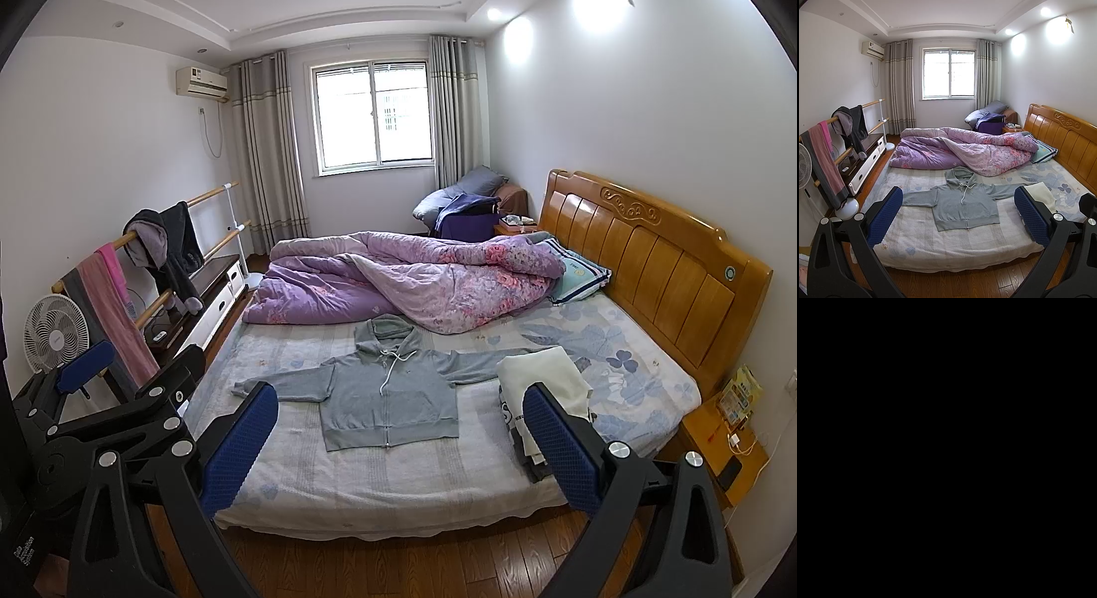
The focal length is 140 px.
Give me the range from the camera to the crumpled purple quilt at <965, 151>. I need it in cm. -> 141 cm
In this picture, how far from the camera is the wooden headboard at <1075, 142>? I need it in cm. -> 106 cm
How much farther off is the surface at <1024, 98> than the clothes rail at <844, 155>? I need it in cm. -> 84 cm
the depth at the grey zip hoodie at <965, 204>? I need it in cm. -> 97 cm
